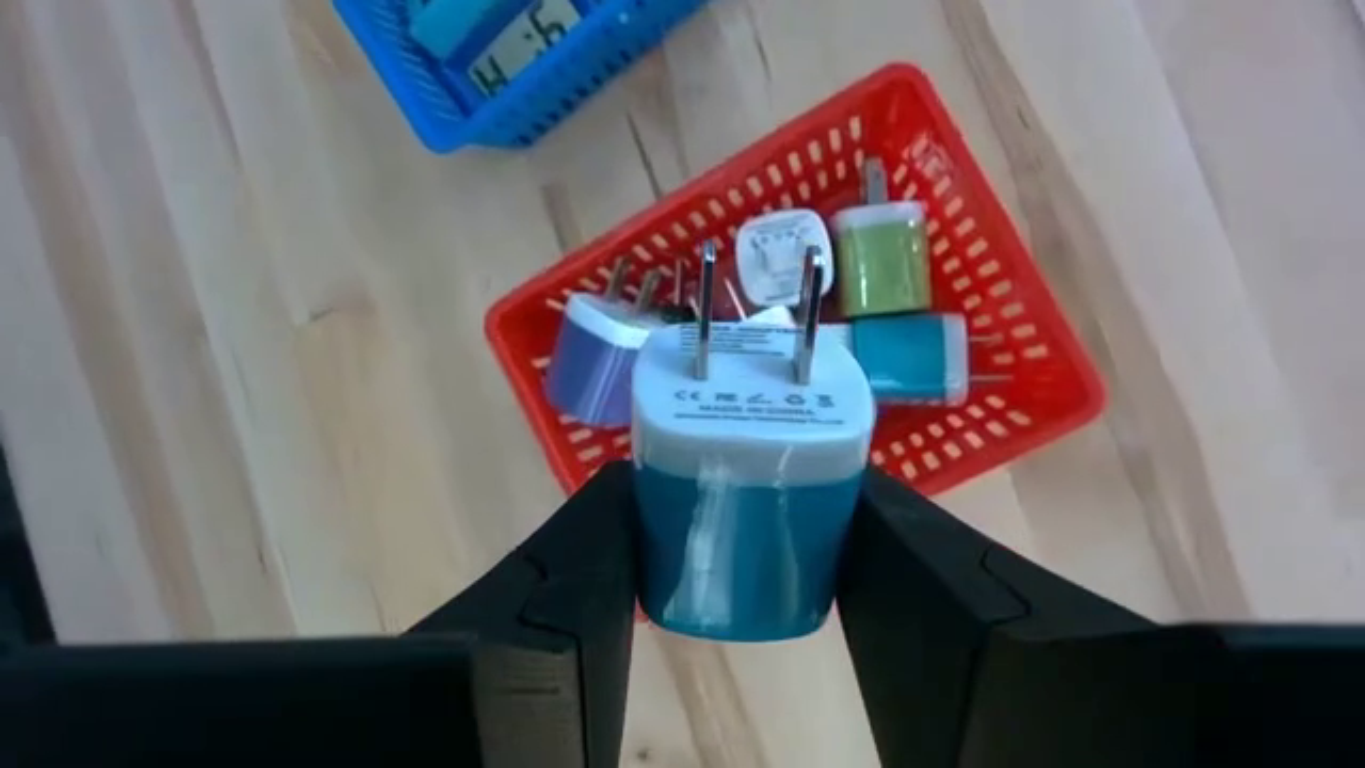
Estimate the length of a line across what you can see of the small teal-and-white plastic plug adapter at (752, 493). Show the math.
Physical span: about 4.2 cm
Edges: (752, 325), (752, 641)
Apparent span = 641 - 325 = 316 px
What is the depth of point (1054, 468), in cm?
24.1
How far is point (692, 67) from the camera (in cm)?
26.6
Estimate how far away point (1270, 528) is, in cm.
22.7
